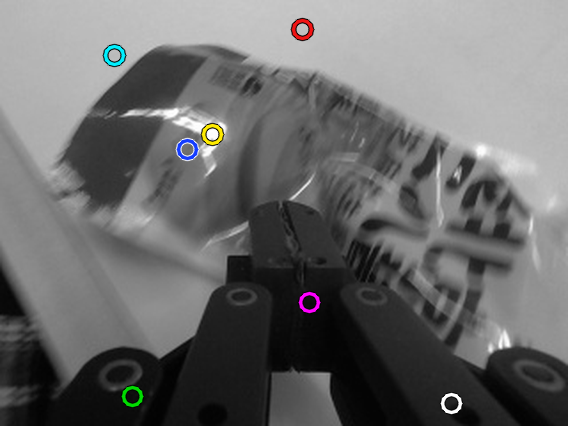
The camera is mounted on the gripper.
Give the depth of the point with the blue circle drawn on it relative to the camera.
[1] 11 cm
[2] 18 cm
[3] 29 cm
1
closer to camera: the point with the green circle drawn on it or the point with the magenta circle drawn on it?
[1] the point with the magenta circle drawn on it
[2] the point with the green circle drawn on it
2
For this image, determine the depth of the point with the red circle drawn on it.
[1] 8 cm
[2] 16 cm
2
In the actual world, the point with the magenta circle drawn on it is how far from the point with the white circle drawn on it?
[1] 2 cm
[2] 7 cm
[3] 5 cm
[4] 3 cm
4
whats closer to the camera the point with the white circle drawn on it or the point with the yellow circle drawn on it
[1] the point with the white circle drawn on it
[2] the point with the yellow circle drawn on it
1
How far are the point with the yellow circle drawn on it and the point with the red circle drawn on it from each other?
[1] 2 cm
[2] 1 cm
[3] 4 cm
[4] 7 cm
4
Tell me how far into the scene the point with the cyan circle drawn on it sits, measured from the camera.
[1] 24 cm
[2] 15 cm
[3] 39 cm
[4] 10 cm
2
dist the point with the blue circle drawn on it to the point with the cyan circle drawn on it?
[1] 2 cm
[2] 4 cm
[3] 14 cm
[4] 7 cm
4
